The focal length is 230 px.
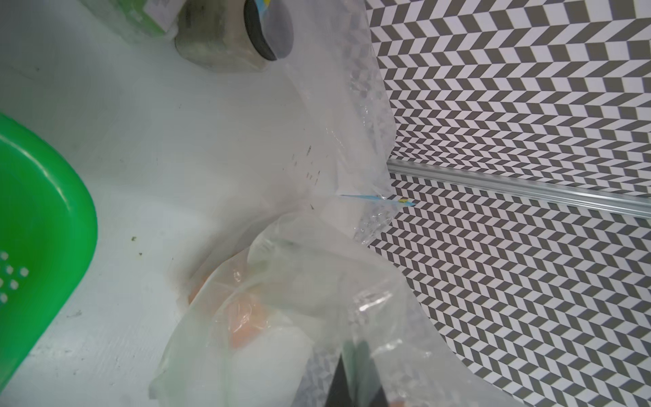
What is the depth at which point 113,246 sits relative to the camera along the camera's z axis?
226 mm

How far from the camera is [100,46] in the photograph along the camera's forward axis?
7.44 inches

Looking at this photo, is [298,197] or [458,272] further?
[458,272]

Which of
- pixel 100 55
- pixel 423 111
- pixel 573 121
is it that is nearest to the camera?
pixel 100 55

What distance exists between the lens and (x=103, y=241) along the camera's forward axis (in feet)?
0.72

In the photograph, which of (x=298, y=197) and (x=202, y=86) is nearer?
(x=202, y=86)

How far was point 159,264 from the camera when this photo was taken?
0.27 metres

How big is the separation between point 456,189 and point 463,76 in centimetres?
34.5

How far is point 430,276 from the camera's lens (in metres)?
0.64

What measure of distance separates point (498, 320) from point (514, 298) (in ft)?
0.21

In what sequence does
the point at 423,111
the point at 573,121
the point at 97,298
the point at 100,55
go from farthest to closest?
the point at 423,111
the point at 573,121
the point at 97,298
the point at 100,55

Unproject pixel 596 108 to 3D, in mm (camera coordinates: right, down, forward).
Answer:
(396, -156, 351)

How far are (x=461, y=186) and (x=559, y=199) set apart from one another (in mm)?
216

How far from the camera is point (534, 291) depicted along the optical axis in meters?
0.54

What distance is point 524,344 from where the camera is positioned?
1.729 feet

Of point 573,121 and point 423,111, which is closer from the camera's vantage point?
point 573,121

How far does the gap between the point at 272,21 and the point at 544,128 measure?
49.4 centimetres

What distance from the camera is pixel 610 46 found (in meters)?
0.28

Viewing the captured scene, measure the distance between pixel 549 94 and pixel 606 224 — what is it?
381 millimetres

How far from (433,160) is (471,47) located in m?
0.34

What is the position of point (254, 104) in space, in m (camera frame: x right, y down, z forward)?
(-0.123, -0.147, 0.322)

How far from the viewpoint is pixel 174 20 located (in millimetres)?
172

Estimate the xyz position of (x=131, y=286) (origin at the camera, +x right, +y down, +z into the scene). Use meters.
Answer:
(-0.229, 0.074, 0.248)
